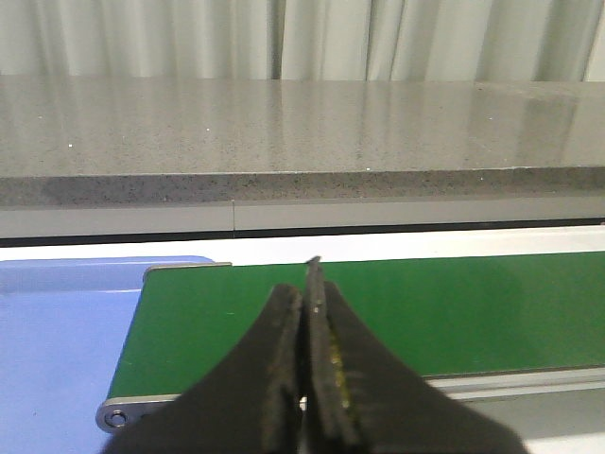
farther from camera: pixel [413, 321] or pixel [320, 361]? Answer in a sentence. The more distant is pixel [413, 321].
Quick one: depth of pixel [26, 282]? Answer in a sentence. It's roughly 49.1 centimetres from the lens.
What depth would a depth sensor at the camera report for pixel [492, 211]? Tell me briefly. Somewhere near 65.0 centimetres.
Quick one: depth of pixel [411, 23]? Tell me briefly. Estimated at 111.4 centimetres.
Determine whether pixel [207, 331] is positioned at a distance of less than 20 centimetres from the camera. Answer yes or no. No.
How far into the scene is pixel [161, 417], counting from the camera? Tell me briefly. 6.2 centimetres from the camera.
